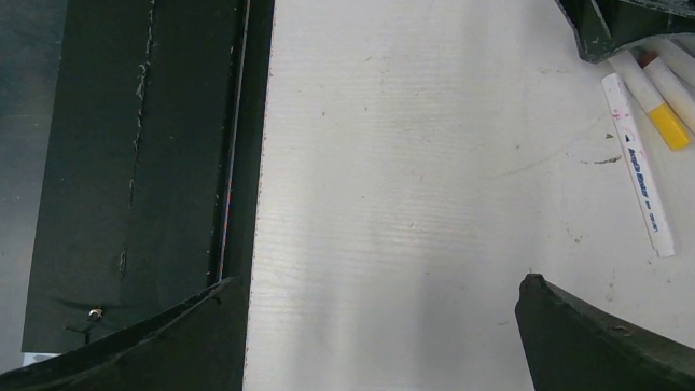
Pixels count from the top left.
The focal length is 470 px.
* **gripper advance needed to reach the rail located at (153, 133) (cm):** 18.3
* **sideways offset of the rail located at (153, 133) from fingertips (cm; use signs: + is right):** -16.3
